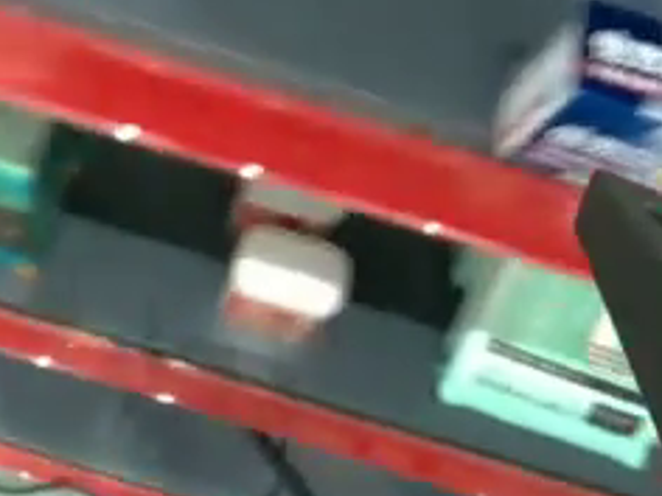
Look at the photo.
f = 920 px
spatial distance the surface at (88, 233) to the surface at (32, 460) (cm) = 38.7
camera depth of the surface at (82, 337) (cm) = 68.6
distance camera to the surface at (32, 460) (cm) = 98.4
